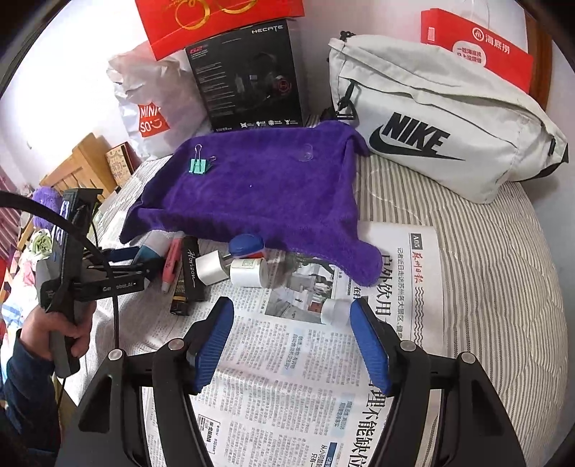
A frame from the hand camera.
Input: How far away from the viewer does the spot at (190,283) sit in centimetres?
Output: ~21.8 cm.
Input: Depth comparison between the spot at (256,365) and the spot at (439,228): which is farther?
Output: The spot at (439,228).
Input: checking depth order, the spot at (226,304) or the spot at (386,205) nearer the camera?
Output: The spot at (226,304).
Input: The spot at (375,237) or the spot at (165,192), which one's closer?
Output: The spot at (375,237).
